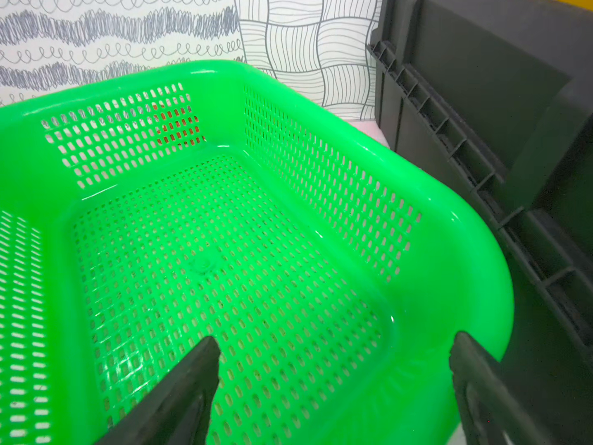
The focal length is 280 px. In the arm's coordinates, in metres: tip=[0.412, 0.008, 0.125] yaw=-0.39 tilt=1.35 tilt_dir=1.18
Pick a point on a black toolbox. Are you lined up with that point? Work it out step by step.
Black toolbox: at (582, 121)
Spot straight below the gripper: (331, 434)
Gap right in the picture ~ 0.097 m
Gap up in the picture ~ 0.058 m
Picture right, in the arm's axes = (cos(yaw), sin(yaw)) = (cos(-0.39), sin(-0.39)) = (0.925, -0.380)
Picture up, in the arm's axes = (-sin(yaw), cos(yaw)) = (0.380, 0.925)
Move = gap right * picture right + gap up * picture up = 0.097 * (0.925, -0.380) + 0.058 * (0.380, 0.925) = (0.112, 0.017) m
Goal = tip + move = (0.412, 0.008) + (0.112, 0.017) = (0.524, 0.025) m
Distance to move = sqrt(0.112**2 + 0.017**2) = 0.113 m
Lined up (within 0.02 m)? 0.113 >= 0.02, so no
